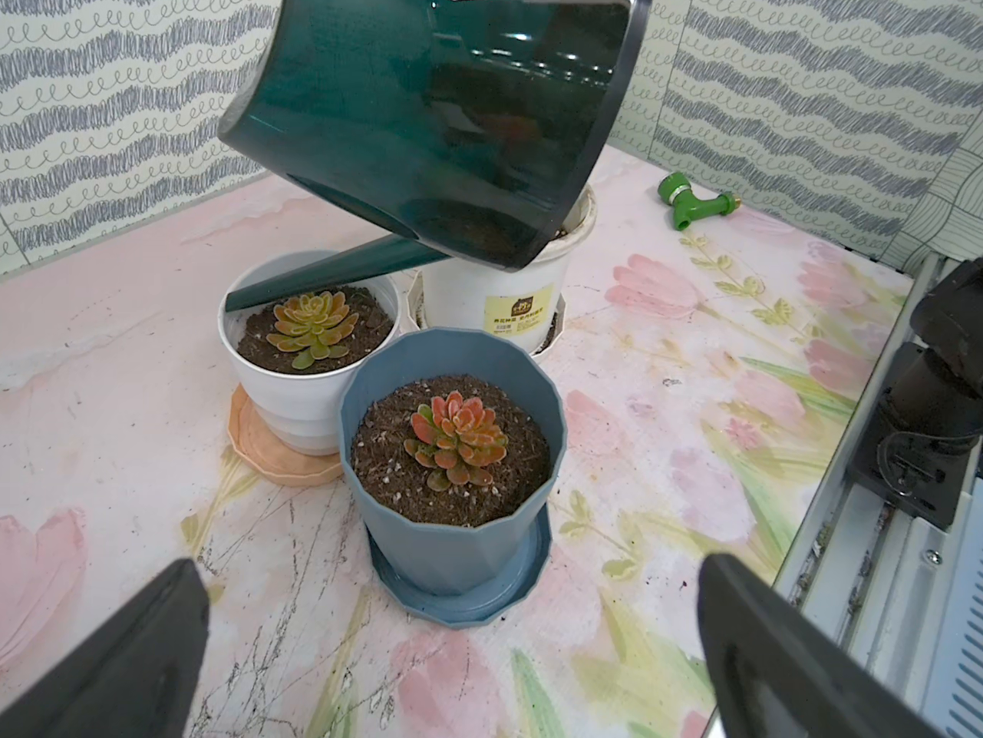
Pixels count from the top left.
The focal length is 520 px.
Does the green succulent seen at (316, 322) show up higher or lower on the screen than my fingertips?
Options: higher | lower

higher

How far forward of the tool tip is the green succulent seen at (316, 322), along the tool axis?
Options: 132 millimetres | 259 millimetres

259 millimetres

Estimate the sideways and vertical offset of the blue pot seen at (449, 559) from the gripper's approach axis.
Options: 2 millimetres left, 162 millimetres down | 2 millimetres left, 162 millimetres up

2 millimetres left, 162 millimetres down

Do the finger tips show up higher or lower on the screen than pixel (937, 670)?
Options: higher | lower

higher

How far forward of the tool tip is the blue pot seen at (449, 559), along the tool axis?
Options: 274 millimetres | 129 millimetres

129 millimetres

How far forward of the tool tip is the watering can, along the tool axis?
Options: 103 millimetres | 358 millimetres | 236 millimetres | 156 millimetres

156 millimetres

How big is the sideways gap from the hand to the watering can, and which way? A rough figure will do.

7 millimetres left

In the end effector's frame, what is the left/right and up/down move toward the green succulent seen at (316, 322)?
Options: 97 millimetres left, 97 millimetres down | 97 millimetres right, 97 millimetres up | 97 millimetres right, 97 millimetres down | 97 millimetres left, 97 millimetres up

97 millimetres left, 97 millimetres down

